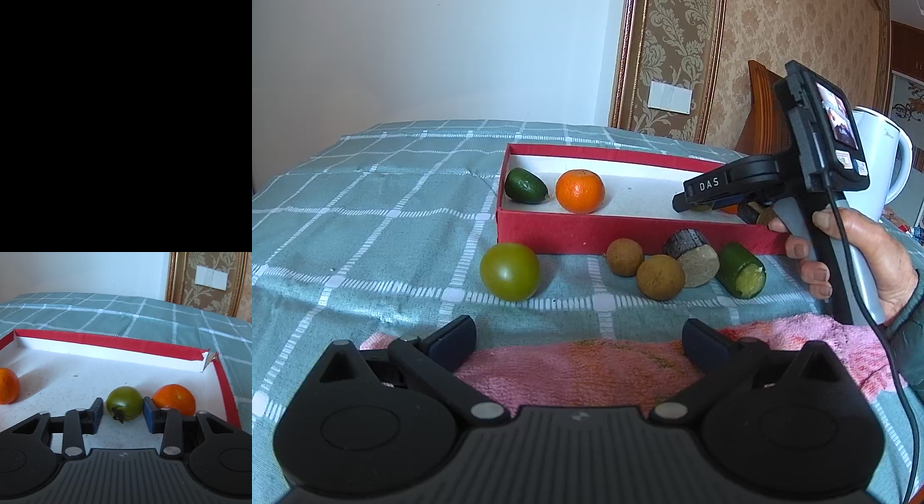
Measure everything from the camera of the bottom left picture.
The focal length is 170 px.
Please work out how wide the round green tomato at x=124, y=403 is. Tell me briefly. Answer: The round green tomato at x=124, y=403: about 3.0 cm.
What distance separates the round orange mandarin at x=173, y=398 from the camera? Tell me briefly. Answer: Somewhere near 14.3 cm.
What's the camera depth reading for the round green tomato at x=124, y=403? Tell me briefly. Answer: The camera is 12.7 cm from the round green tomato at x=124, y=403.
From the camera, how far is the shallow red cardboard box at x=102, y=342? Tell me briefly. Answer: The depth is 23.0 cm.
Calculate the distance from the round green tomato at x=124, y=403 to the shallow red cardboard box at x=102, y=342. Tell me briefly. Answer: It's about 12.3 cm.
